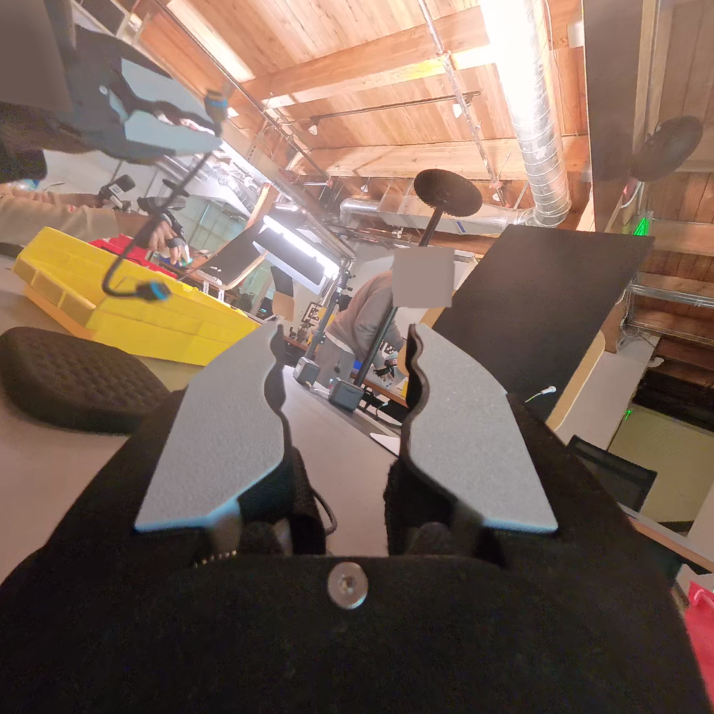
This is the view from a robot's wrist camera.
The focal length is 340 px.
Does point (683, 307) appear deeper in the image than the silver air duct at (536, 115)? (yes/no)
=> yes
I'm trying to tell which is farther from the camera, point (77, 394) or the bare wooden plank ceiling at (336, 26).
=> The bare wooden plank ceiling at (336, 26) lies farther out.
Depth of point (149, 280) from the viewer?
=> Roughly 42.2 cm from the viewpoint.
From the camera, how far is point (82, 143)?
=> It's roughly 29.0 cm from the lens.
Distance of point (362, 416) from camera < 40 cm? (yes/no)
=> no
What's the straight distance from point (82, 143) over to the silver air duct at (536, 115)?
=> I get 263.3 cm.
